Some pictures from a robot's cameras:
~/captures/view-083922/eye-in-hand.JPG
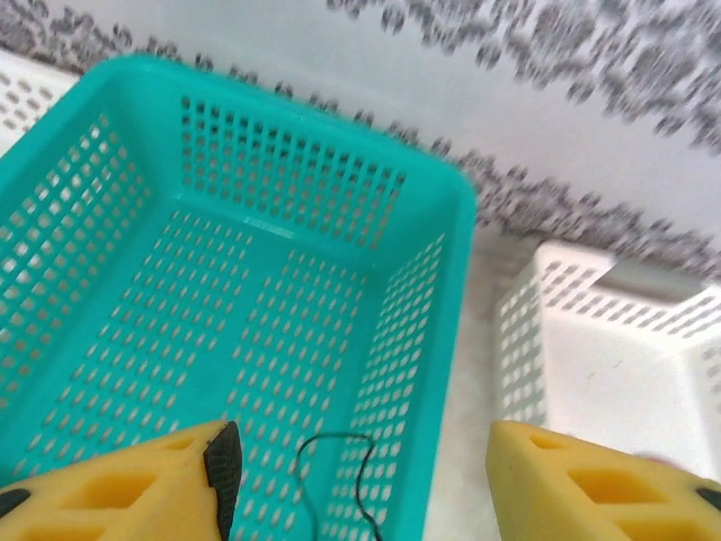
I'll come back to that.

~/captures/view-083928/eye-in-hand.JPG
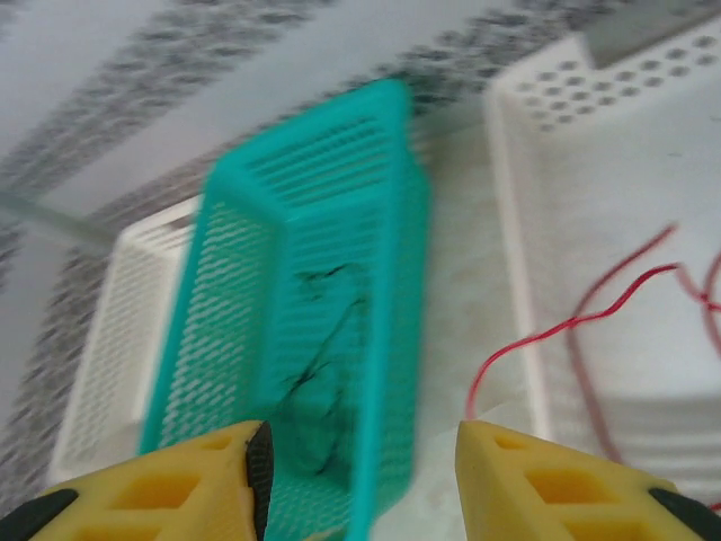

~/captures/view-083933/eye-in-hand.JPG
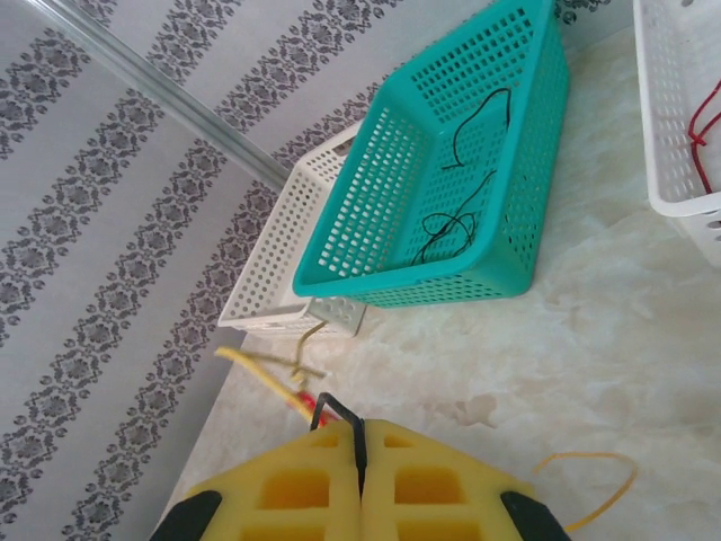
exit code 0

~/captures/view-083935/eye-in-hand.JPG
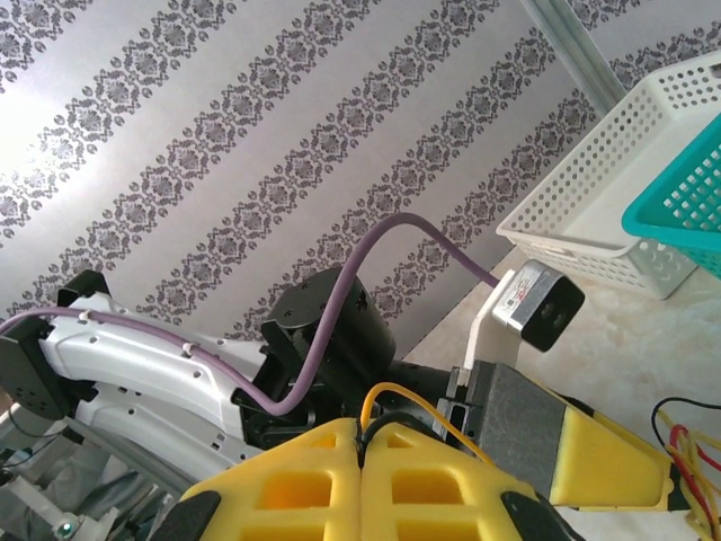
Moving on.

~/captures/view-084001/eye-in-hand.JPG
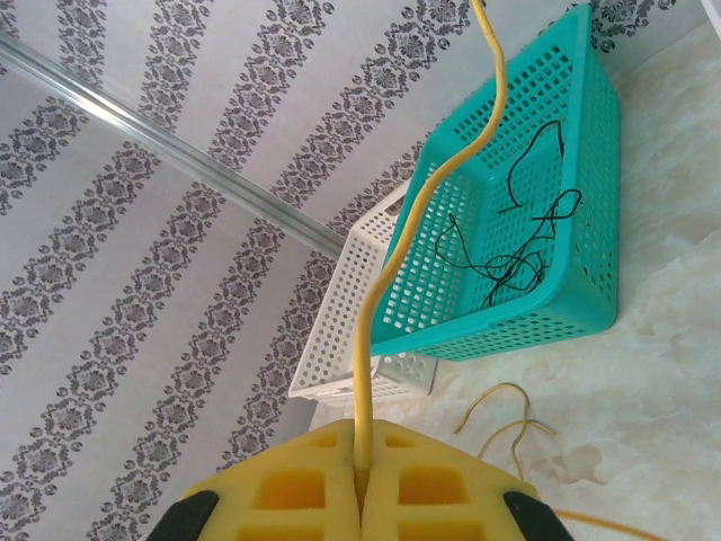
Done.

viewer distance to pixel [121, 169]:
30.8 inches
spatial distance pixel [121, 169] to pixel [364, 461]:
33.8 inches
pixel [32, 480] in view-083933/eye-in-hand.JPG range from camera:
24.6 inches
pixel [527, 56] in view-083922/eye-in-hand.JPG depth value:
10.0 inches
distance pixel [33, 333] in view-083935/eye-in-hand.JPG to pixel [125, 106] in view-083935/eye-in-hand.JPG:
17.5 inches
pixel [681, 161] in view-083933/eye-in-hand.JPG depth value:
11.7 inches
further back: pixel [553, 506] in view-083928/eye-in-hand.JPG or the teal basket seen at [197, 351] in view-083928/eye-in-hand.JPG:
the teal basket seen at [197, 351] in view-083928/eye-in-hand.JPG
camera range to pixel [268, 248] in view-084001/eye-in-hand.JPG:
34.9 inches
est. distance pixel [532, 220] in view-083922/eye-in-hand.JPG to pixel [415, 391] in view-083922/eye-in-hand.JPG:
7.8 inches
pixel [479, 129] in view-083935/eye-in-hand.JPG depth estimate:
30.3 inches
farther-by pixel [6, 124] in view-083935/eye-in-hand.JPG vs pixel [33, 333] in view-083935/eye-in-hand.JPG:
11.4 inches
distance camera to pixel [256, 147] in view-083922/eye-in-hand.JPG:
12.7 inches
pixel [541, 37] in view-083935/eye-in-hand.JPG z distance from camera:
29.8 inches
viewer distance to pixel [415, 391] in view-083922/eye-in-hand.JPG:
9.2 inches
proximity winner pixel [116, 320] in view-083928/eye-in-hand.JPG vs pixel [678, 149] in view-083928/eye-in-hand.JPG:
pixel [678, 149] in view-083928/eye-in-hand.JPG
